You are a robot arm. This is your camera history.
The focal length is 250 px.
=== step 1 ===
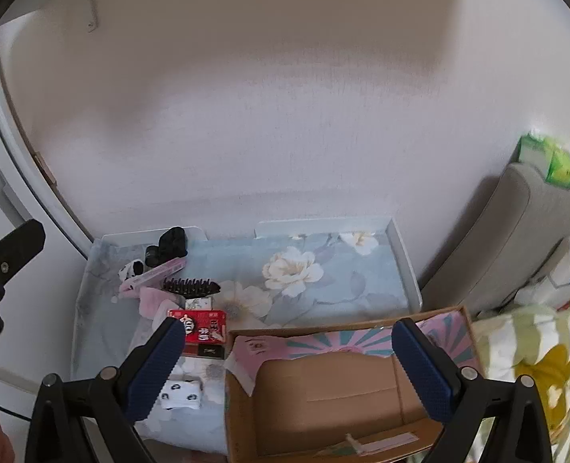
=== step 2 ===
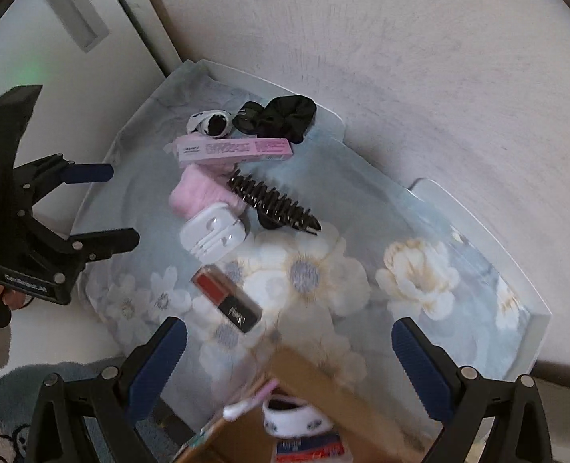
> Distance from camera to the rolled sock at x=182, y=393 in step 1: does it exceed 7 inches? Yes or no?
yes
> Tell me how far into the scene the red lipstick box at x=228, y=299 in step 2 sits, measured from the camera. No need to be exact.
9 inches
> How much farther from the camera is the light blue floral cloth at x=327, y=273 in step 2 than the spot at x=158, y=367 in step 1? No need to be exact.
7 inches
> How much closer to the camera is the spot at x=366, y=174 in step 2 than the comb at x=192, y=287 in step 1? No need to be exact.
4 inches
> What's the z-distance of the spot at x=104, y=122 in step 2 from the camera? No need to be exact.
11 inches
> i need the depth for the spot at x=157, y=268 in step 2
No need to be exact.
10 inches
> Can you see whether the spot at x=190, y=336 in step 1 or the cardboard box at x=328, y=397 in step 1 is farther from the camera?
the spot at x=190, y=336 in step 1
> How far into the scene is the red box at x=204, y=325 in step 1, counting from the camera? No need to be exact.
13 inches
